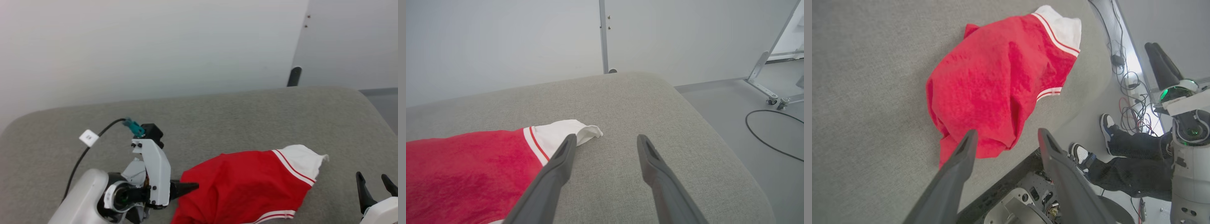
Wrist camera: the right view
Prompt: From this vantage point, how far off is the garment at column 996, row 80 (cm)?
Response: 16.0 cm

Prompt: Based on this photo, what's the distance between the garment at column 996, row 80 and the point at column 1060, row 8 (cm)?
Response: 36.8 cm

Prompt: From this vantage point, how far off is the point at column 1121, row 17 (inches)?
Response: 54.8 in

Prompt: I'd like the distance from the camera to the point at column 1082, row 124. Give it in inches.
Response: 40.9 in

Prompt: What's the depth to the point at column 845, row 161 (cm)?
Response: 16.8 cm

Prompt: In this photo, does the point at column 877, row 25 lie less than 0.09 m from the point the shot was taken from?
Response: no

